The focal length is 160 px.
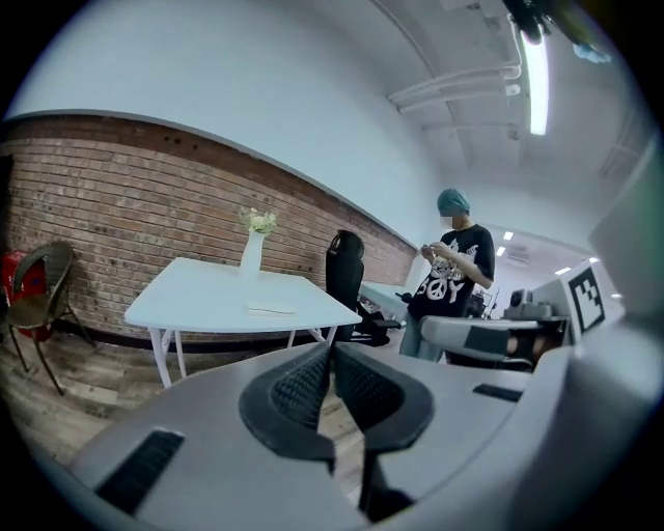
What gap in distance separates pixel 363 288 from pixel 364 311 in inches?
14.27

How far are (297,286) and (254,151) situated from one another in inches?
32.93

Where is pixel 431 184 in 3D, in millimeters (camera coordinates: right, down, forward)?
(1583, -1298, 2122)

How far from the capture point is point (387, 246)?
6.503ft

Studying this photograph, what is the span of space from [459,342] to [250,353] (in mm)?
1471

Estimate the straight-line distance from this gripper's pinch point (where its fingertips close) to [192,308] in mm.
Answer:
464

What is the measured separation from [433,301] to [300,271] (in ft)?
3.23

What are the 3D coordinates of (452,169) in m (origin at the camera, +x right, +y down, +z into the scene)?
(2.306, -1.828, 2.300)

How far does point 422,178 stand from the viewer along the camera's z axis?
192.0 cm

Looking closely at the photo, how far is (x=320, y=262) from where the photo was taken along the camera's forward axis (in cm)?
137.6

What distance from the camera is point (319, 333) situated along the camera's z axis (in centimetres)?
85.7

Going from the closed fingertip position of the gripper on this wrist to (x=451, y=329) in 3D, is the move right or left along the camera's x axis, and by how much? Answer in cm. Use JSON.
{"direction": "right", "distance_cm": 8.4}

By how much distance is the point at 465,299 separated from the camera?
697 millimetres

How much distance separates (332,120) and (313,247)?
1021 mm

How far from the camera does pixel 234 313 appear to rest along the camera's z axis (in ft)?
1.34

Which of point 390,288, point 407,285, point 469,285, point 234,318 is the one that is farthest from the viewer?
point 407,285

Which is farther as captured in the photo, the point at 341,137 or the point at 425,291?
the point at 341,137

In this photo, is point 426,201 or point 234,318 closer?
point 234,318

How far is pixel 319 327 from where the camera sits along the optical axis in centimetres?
53.1

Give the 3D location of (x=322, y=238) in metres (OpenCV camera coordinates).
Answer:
(-0.090, -0.228, 1.329)

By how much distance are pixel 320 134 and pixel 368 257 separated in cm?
131.6

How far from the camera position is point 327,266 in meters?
1.26

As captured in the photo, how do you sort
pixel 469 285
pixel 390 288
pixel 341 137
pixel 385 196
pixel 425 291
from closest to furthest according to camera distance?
pixel 469 285 < pixel 425 291 < pixel 341 137 < pixel 385 196 < pixel 390 288

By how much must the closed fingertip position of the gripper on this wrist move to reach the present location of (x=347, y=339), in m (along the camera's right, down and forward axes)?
(0.088, 0.450, 0.876)

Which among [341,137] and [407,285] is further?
[407,285]

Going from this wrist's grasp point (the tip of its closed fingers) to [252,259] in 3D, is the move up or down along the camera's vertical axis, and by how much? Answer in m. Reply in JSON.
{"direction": "up", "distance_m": 0.075}

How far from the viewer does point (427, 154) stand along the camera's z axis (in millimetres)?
1889
